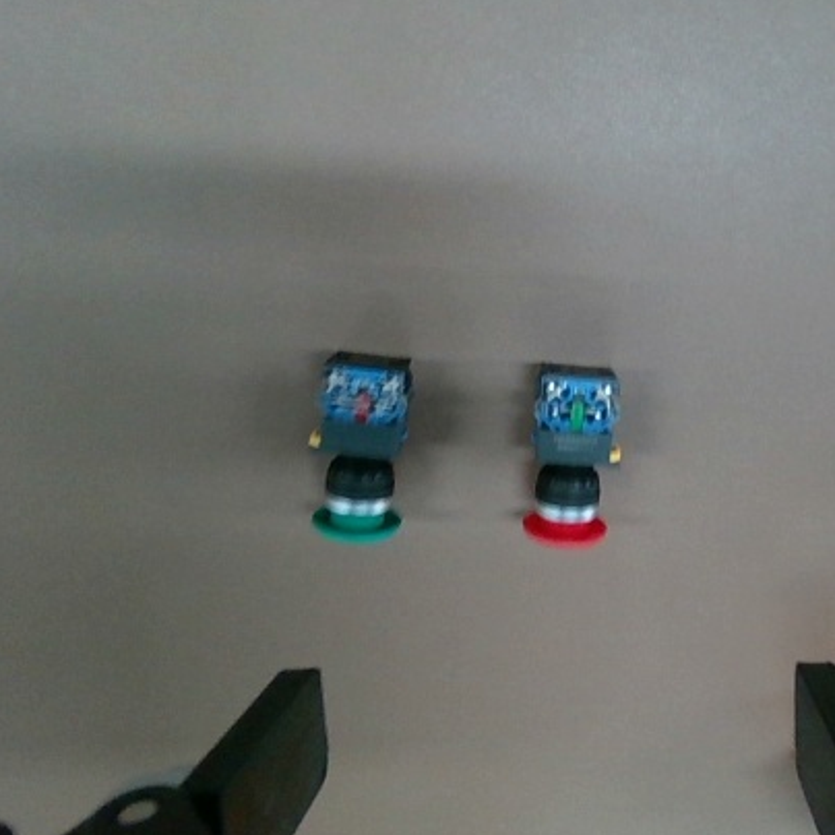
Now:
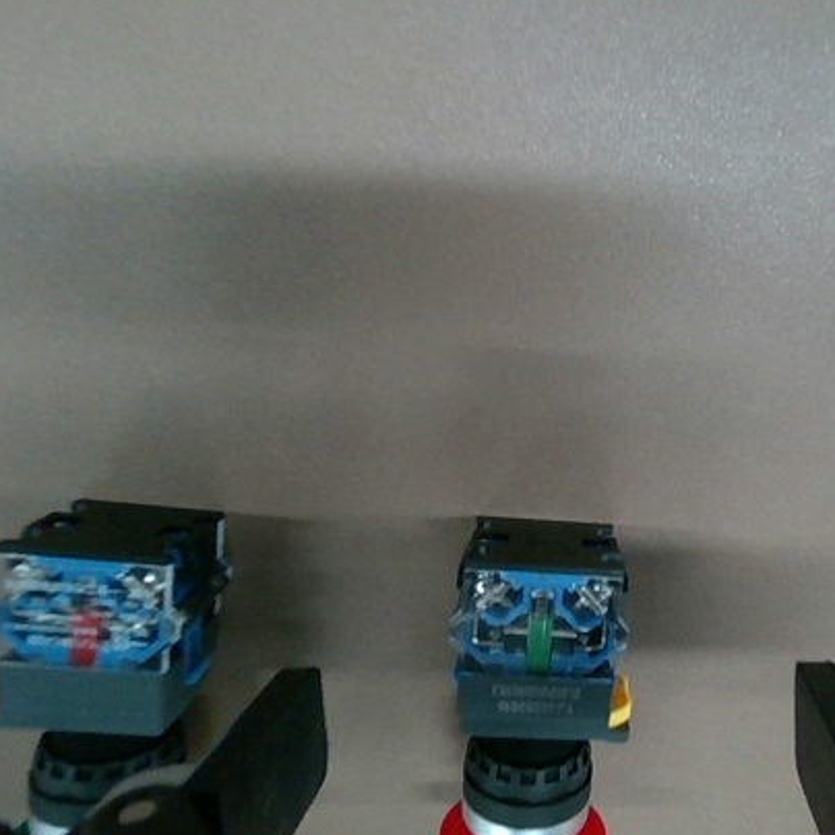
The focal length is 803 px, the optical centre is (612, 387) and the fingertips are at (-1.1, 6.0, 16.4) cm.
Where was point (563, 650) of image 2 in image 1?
[588, 421]
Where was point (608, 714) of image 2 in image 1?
[609, 454]
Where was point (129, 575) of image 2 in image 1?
[384, 379]
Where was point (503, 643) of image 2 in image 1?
[559, 417]
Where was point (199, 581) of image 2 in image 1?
[407, 387]
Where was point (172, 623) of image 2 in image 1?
[402, 403]
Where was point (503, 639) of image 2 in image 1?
[560, 415]
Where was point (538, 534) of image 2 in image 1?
[574, 369]
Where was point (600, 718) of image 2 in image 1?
[605, 456]
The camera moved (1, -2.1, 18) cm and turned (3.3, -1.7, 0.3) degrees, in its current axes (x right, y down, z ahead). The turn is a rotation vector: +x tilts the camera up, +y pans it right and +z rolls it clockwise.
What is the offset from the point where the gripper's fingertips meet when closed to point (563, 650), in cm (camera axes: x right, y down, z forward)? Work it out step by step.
Match in image 1: (588, 421)
Lens distortion: small
With the camera's turn undone = (588, 421) rotated by (-3.3, 1.7, -0.3) degrees = (612, 468)
Shift in y = 468 - 650 = -182 px
Pixels from centre = 468 - 387 = 81 px
Depth = (focal length * move down - pixels from centre * move ahead) / shift = (803 * (-2.1) - 81 * 18) / (-182) = (-1686.3 - 1458) / (-182) = -3144.3 / (-182) = 17.3 cm
Right of the camera = (x - centre x) * depth / focal length = (563 - 612) * 17.3 / 803 = -1.1 cm
Down from the camera = (y - centre y) * depth / focal length = (650 - 387) * 17.3 / 803 = 5.7 cm
Offset = (right, down, depth) - fingertips = (-1.1, 5.7, 17.3) - (-1.1, 6.0, 16.4) = (0.0, -0.3, 0.9) cm
Would closing now pinch that exact spot? maybe
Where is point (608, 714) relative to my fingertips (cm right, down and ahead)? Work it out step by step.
Match in image 1: (609, 454)
Lens distortion: small
With the camera's turn undone = (609, 454) rotated by (-3.3, 1.7, -0.3) degrees = (633, 501)
Shift in y = 501 - 714 = -213 px
Pixels from centre = 501 - 387 = 114 px
Depth = (focal length * move down - pixels from centre * move ahead) / shift = (803 * (-2.1) - 114 * 18) / (-213) = (-1686.3 - 2052) / (-213) = -3738.3 / (-213) = 17.6 cm
Right of the camera = (x - centre x) * depth / focal length = (608 - 612) * 17.6 / 803 = -0.1 cm
Down from the camera = (y - centre y) * depth / focal length = (714 - 387) * 17.6 / 803 = 7.2 cm
Offset = (right, down, depth) - fingertips = (-0.1, 7.2, 17.6) - (-1.1, 6.0, 16.4) = (1.0, 1.2, 1.2) cm
Would closing now pinch that exact spot? maybe
